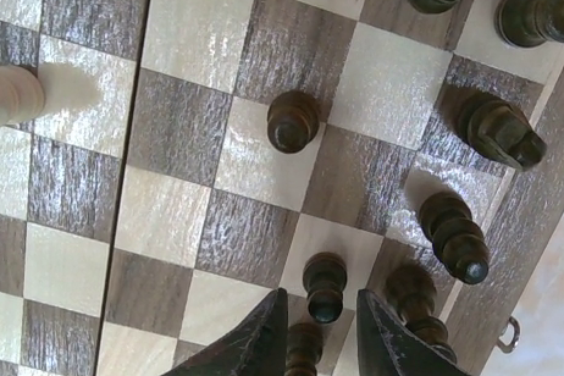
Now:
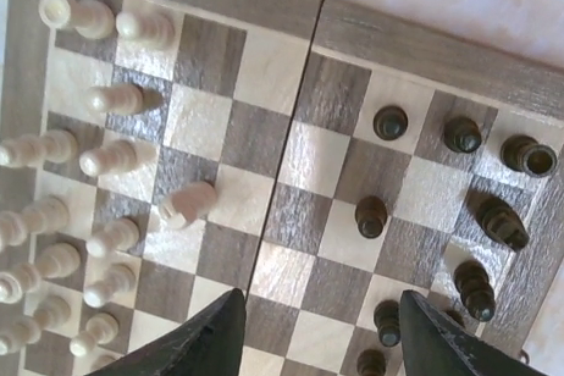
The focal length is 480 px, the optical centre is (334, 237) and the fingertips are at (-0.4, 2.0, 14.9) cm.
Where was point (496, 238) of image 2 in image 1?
[491, 150]
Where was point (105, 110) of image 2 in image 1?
out of view
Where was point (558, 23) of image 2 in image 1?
out of view
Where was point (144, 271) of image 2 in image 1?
out of view
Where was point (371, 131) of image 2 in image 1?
out of view
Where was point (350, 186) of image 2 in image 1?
[260, 73]
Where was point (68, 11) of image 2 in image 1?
out of view
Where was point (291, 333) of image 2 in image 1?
[183, 304]
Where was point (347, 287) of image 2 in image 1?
[262, 234]
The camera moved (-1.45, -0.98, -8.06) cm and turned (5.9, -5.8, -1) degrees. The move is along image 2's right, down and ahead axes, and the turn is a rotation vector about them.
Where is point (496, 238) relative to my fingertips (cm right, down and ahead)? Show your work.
Match in image 1: (491, 150)
Lens distortion: small
Without the rotation = (491, 150) rotated by (-5.9, 5.8, 1) degrees = (545, 201)
Parallax in x = 545 - 496 = 49 px
Pixels from centre = 545 - 334 = 211 px
Depth = (focal length * move right - pixels from centre * move ahead) / parallax = (480 * (-1.45) - 211 * (-8.06)) / 49 = (-696 - (-1700.66)) / 49 = 1004.66 / 49 = 20.5 cm
Right of the camera = (x - centre x) * depth / focal length = (496 - 334) * 20.5 / 480 = 6.9 cm
Down from the camera = (y - centre y) * depth / focal length = (238 - 237) * 20.5 / 480 = 0.0 cm
From the fingertips = (right, down, depth) - fingertips = (6.9, 0.0, 20.5) - (-0.4, 2.0, 14.9) = (7.3, -2.0, 5.6) cm
Between the fingers? no
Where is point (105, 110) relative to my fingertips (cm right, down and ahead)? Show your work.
Match in image 1: out of view, so can't triangulate
Estimated depth: about 20.6 cm
Right of the camera = (x - centre x) * depth / focal length = (105 - 334) * 20.6 / 480 = -9.8 cm
Down from the camera = (y - centre y) * depth / focal length = (110 - 237) * 20.6 / 480 = -5.5 cm
From the fingertips = (right, down, depth) - fingertips = (-9.8, -5.5, 20.6) - (-0.4, 2.0, 14.9) = (-9.4, -7.5, 5.7) cm
Between the fingers? no
